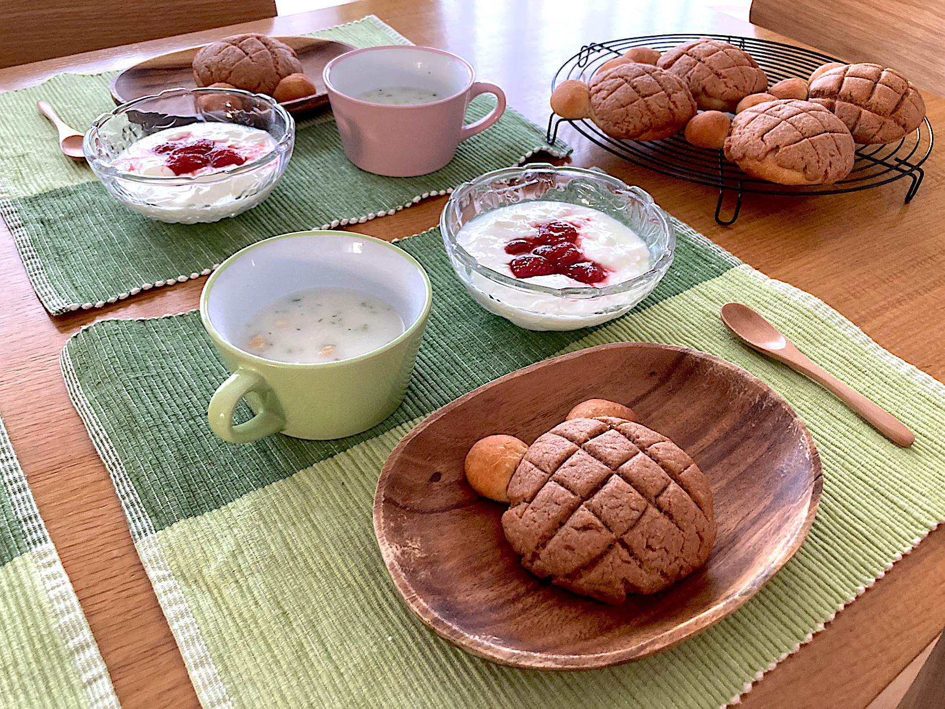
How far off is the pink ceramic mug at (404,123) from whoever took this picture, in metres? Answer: 0.748 metres from the camera.
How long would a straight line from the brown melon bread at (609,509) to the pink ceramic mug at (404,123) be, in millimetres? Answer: Straight line: 365 millimetres.
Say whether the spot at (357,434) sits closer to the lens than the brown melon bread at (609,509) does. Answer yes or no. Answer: no
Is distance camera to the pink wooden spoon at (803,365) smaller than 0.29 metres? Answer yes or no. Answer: no
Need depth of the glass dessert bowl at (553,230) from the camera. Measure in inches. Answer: 26.2 inches from the camera.
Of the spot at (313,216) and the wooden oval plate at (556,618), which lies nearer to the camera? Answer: Going with the wooden oval plate at (556,618).
